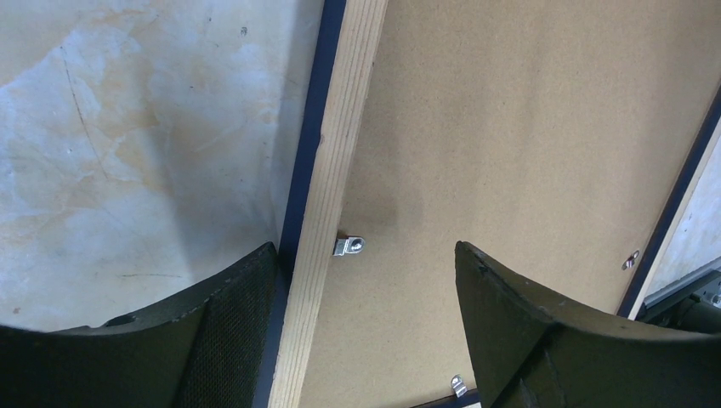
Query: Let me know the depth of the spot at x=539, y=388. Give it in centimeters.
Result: 7.7 cm
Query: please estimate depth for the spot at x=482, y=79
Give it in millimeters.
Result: 168 mm
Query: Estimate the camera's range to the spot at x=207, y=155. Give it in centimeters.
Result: 12.8 cm
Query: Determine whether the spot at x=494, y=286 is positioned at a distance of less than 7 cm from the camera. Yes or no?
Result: no
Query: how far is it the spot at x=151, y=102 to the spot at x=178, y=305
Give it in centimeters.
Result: 6.8 cm
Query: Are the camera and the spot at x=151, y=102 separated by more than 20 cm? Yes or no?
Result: no
